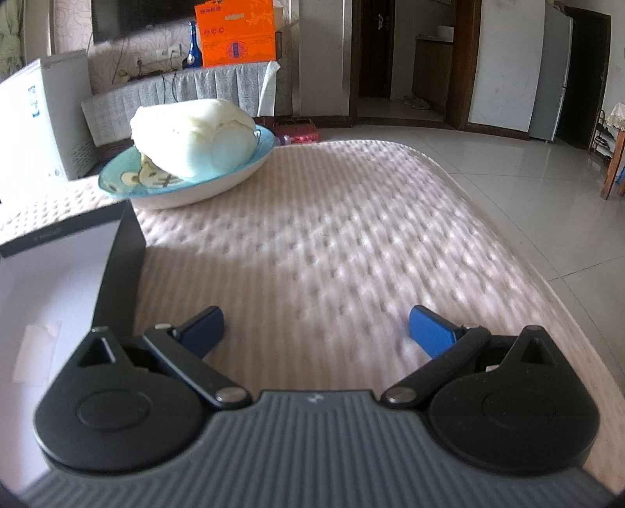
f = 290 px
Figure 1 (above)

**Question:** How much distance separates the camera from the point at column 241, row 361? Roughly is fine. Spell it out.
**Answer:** One hundred thirty-four millimetres

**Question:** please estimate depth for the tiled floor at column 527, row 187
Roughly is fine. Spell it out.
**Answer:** One thousand four hundred thirty-seven millimetres

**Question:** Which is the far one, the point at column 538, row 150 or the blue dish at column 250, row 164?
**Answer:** The point at column 538, row 150

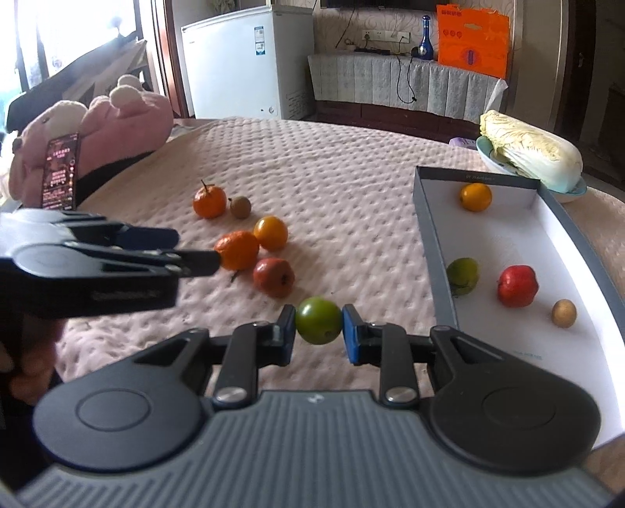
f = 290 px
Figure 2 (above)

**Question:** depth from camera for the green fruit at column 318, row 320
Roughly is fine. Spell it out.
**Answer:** One hundred twenty-nine millimetres

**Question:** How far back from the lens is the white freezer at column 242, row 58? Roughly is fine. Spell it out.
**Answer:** One thousand five hundred fifty-eight millimetres

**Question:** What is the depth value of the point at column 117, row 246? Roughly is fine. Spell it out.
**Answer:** One hundred eighty-one millimetres

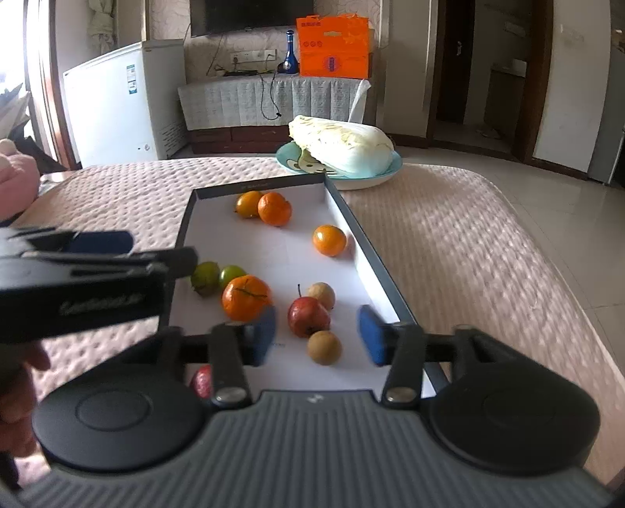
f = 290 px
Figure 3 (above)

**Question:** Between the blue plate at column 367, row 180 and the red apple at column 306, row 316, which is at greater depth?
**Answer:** The blue plate

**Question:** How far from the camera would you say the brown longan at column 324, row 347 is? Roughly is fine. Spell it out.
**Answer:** One hundred seventy millimetres

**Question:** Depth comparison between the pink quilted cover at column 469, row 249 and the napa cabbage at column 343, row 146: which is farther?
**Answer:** The napa cabbage

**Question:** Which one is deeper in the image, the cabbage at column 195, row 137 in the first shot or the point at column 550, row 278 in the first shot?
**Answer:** The point at column 550, row 278 in the first shot

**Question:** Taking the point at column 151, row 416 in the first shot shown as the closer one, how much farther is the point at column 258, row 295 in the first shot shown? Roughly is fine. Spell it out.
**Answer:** One hundred twenty-seven millimetres

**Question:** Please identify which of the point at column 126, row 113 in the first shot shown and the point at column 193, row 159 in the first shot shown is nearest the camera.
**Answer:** The point at column 193, row 159 in the first shot shown

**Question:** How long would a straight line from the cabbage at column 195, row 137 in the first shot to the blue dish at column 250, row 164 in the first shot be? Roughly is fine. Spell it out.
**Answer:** Fifty-six millimetres

